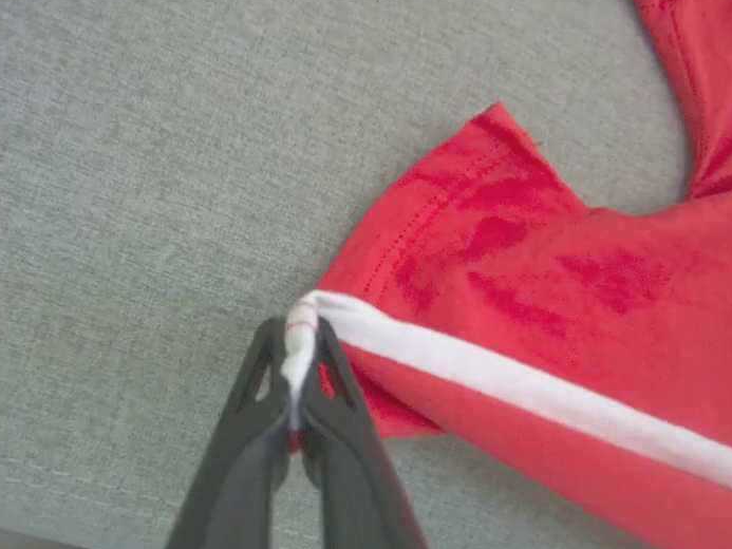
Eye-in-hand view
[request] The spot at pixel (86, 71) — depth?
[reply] around 13.3 cm
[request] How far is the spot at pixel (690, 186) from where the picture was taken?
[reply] around 22.8 cm
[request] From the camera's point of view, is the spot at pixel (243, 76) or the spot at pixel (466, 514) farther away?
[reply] the spot at pixel (466, 514)
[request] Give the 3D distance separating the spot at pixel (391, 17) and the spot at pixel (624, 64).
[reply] around 10.1 cm
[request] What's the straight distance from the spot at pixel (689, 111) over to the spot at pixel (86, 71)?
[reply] around 22.5 cm
